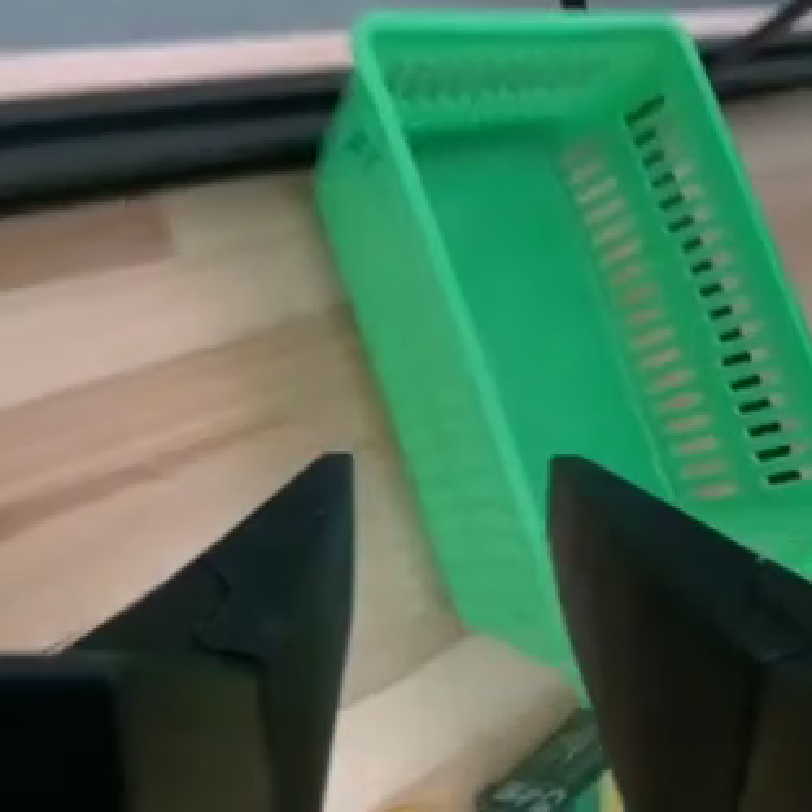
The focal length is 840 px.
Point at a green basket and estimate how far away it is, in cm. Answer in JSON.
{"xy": [585, 268], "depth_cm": 26.7}
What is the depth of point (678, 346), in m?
0.251
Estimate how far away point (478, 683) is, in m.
0.215
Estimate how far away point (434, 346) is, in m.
0.182
